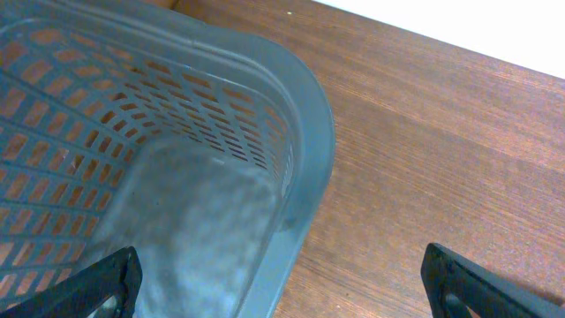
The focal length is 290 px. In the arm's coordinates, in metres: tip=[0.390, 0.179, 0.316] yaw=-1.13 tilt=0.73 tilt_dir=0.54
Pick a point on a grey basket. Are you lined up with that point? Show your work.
Grey basket: pixel (168, 140)
Spot straight below the gripper: (288, 255)
Offset right in the picture ≈ -0.199 m
Offset up in the picture ≈ 0.150 m
Picture right, in the arm's axes = (cos(yaw), sin(yaw)) = (cos(-1.13), sin(-1.13)) = (0.427, -0.904)
Picture up, in the arm's axes = (-sin(yaw), cos(yaw)) = (0.904, 0.427)
Move = offset right × picture right + offset up × picture up = -0.199 × (0.427, -0.904) + 0.150 × (0.904, 0.427) = (0.051, 0.244) m
Target = tip + move = (0.390, 0.179) + (0.051, 0.244) = (0.441, 0.423) m
Length of the move = √(0.051² + 0.244²) = 0.249 m
Lined up (within 0.02 m)? 0.249 ≥ 0.02, so no
